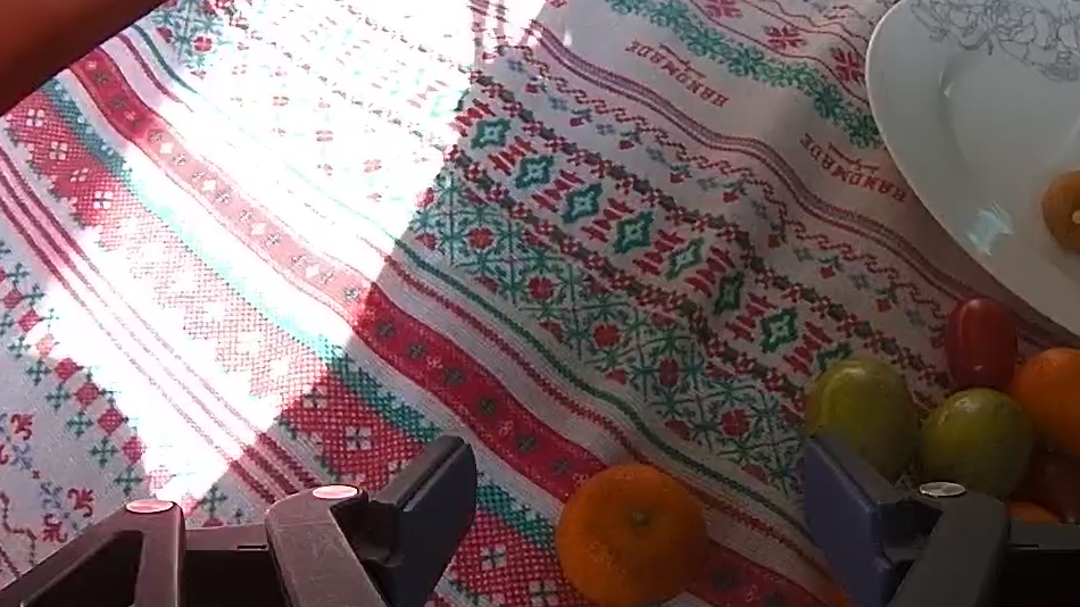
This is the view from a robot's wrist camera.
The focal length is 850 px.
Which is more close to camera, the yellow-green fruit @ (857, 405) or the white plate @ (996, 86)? The yellow-green fruit.
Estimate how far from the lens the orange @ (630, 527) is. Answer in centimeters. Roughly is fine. 16 centimeters.
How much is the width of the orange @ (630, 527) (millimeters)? 31 millimeters.
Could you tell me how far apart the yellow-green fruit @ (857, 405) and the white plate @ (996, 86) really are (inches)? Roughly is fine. 7 inches.
